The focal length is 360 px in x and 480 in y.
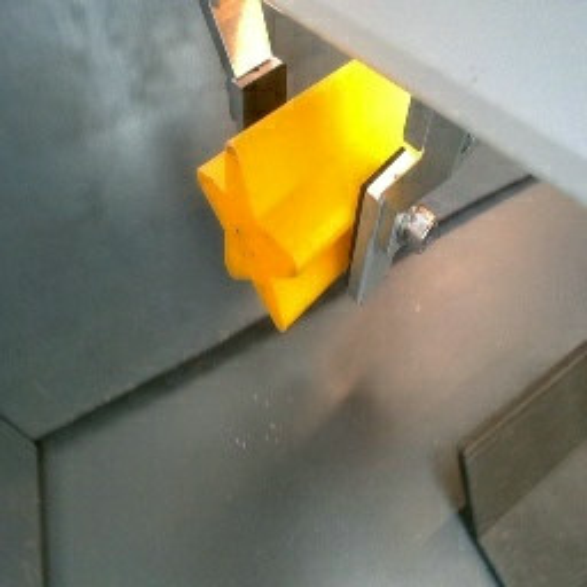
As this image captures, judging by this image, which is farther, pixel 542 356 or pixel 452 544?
pixel 542 356

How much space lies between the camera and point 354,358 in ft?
0.813

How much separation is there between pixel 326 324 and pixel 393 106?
14.1cm

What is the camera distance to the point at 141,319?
0.226 meters

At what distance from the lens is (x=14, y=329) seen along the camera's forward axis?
20.4 centimetres

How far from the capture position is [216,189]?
0.131m

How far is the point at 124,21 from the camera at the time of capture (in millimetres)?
217

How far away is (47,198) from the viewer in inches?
8.10

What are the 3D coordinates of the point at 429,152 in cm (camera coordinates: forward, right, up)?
(9.9, 4.0, 3.0)

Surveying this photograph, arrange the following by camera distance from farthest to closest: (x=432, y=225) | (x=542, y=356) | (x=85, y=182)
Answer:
(x=542, y=356), (x=85, y=182), (x=432, y=225)

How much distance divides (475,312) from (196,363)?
0.205m

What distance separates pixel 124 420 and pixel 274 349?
10.2 cm

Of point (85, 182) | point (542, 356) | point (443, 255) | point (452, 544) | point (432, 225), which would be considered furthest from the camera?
point (443, 255)

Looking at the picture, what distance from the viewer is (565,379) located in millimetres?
200

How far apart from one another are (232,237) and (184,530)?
133 millimetres

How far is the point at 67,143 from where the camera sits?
0.208m

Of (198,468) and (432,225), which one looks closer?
(432,225)

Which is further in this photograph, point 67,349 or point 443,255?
point 443,255

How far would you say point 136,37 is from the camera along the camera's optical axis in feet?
0.720

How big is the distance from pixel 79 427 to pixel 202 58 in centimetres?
19.4

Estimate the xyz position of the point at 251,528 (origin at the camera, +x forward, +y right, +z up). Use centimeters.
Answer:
(19.6, -1.9, -9.6)

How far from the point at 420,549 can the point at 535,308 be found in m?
0.168

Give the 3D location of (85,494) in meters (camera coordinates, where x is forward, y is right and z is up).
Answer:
(0.204, -0.115, -0.085)
